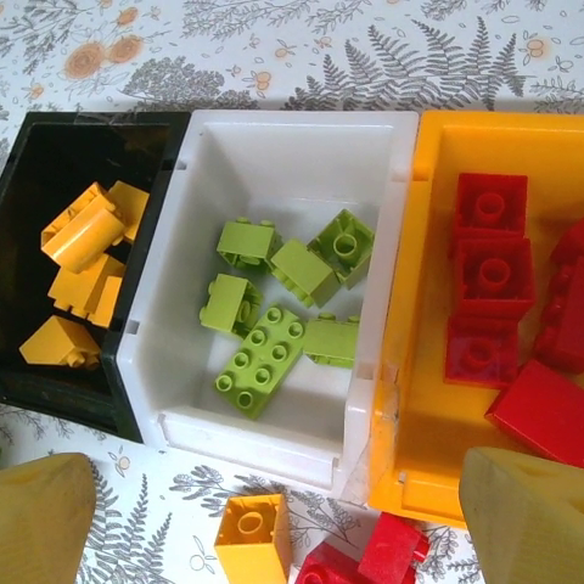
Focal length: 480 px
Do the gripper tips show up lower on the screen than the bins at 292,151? Yes.
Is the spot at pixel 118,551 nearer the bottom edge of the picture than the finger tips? Yes.
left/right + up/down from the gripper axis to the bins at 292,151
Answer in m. Right: 0.012 m, up: 0.032 m.
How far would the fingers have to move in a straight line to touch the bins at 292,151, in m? 0.199 m.
